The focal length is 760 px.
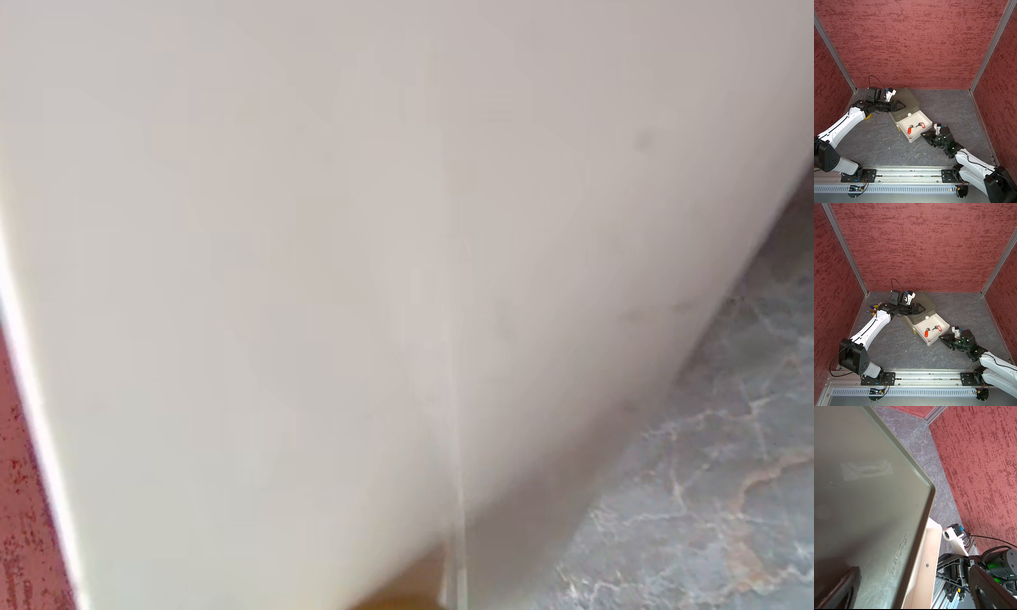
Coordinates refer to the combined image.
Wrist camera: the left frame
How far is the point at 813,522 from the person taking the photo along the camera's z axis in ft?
0.525

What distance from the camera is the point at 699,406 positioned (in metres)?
0.184

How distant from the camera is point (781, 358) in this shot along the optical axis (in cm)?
16.1

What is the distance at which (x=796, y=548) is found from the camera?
0.165 metres

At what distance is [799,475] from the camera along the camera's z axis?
0.528 feet

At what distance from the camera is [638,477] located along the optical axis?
8.19 inches

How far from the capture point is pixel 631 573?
21.7cm
